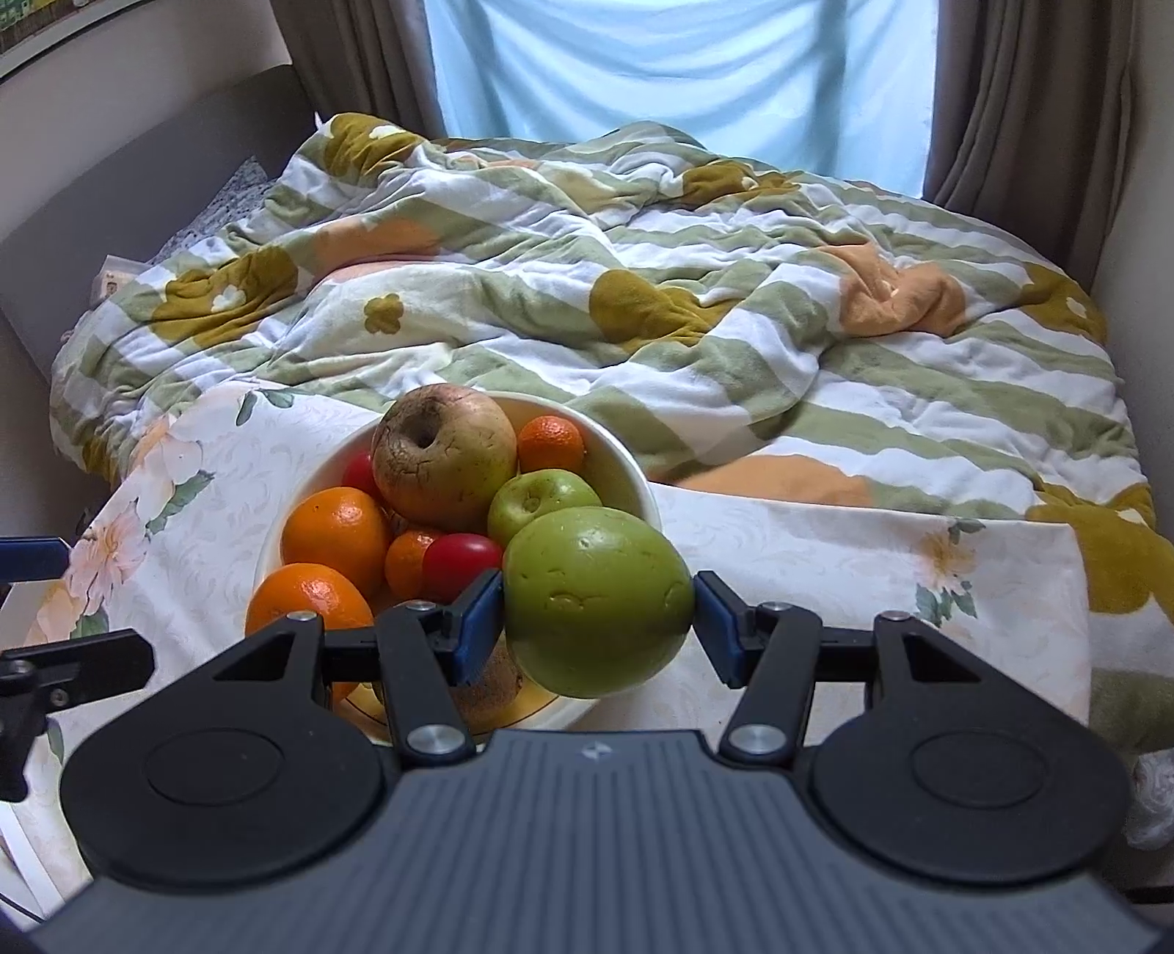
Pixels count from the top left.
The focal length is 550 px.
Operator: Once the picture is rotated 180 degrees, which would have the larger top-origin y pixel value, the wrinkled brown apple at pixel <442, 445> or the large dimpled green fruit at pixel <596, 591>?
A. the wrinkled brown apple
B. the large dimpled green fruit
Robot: A
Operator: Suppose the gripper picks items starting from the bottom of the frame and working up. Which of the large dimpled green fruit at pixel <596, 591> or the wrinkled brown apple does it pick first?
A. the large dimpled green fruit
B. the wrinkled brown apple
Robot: A
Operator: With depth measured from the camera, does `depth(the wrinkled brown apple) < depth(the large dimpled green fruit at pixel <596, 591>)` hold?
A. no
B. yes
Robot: A
